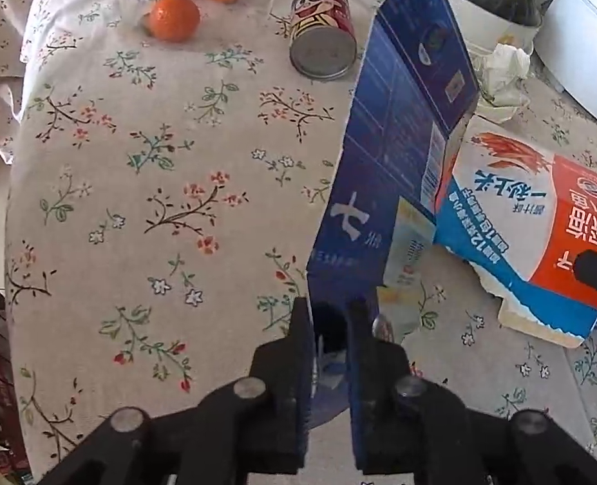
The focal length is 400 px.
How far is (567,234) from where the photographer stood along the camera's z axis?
0.645 feet

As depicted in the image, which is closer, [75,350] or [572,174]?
[75,350]

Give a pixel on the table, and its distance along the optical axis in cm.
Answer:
[194, 218], 21.3 cm

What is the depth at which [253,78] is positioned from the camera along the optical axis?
27.5 cm

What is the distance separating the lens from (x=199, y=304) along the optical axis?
7.53 inches

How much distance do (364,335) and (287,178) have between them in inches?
6.04

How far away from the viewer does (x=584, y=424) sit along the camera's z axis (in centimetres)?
19.3

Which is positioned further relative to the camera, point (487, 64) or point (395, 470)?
point (487, 64)

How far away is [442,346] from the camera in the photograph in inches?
8.09

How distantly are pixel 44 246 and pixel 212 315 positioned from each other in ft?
0.334

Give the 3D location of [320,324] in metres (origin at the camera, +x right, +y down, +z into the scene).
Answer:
(0.006, 0.024, 0.116)

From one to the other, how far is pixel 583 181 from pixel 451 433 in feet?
0.785

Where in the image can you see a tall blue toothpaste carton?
(386,142)

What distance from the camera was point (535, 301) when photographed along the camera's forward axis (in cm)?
20.2

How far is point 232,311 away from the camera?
19.3 centimetres

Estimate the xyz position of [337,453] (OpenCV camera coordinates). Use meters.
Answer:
(0.016, 0.101, 0.169)

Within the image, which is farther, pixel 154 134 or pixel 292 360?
pixel 154 134

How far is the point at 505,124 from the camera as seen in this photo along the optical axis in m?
0.316

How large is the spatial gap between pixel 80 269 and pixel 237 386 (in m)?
0.145
